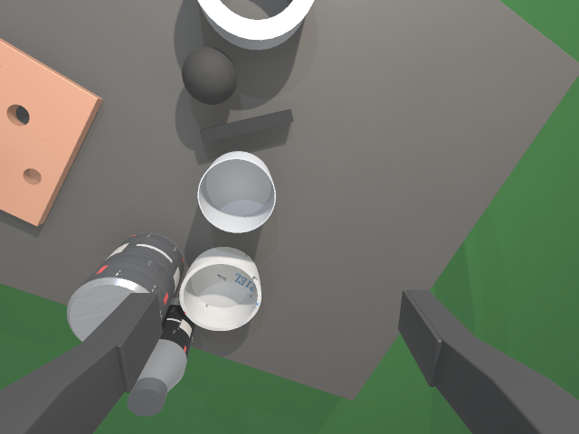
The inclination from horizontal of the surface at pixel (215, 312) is 85°.
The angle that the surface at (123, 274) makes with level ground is 89°.
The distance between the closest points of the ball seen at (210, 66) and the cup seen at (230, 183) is 1.9 inches.
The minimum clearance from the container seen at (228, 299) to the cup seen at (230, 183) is 1.5 inches.
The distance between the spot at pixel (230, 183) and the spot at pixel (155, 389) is 7.9 inches.
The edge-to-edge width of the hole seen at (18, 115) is 0.7 inches.
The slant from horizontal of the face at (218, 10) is 0°.
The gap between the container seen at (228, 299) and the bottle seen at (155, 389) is 0.3 inches.
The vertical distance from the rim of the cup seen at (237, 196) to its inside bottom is 1.9 inches.
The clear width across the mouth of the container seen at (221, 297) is 3.1 inches.
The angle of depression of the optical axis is 71°.
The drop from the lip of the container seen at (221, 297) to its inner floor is 1.4 inches.
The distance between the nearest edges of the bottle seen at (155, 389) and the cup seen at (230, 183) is 4.7 inches.
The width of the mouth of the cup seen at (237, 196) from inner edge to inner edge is 2.7 inches.
